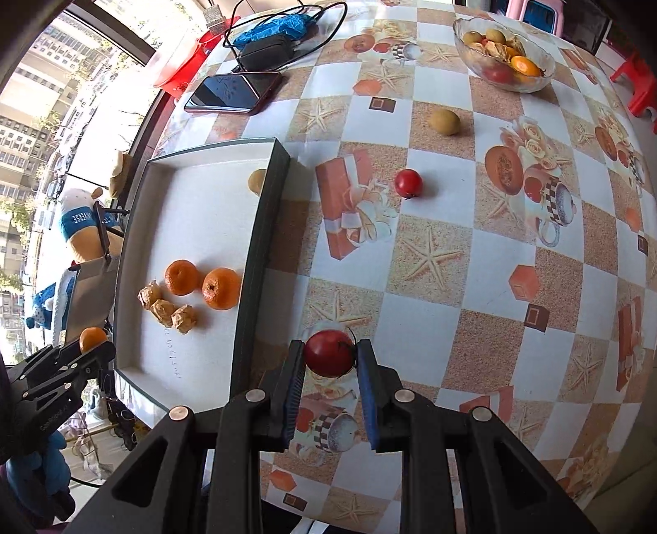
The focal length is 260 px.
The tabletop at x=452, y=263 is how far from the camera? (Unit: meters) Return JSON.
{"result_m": 0.178}
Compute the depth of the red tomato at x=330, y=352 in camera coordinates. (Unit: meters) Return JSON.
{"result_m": 0.102}
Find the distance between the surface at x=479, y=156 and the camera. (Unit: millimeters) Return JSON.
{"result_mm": 181}
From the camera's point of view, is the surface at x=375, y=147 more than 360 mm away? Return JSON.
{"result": false}
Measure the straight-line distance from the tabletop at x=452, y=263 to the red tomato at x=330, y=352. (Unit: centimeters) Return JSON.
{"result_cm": 12.7}
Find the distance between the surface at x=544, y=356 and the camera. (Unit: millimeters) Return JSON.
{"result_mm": 145}
